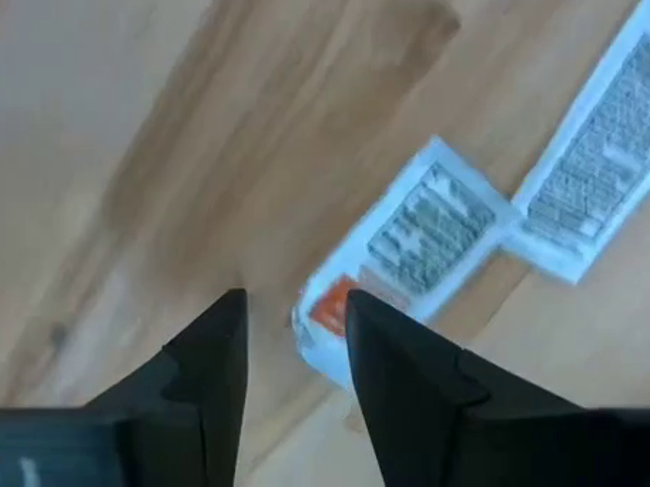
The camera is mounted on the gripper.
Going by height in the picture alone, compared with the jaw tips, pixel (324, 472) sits lower.
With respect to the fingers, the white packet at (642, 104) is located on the right.
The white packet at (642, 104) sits 4 inches from the camera.
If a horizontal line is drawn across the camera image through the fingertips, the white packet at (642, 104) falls above it.
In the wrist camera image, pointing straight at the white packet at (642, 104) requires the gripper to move up.
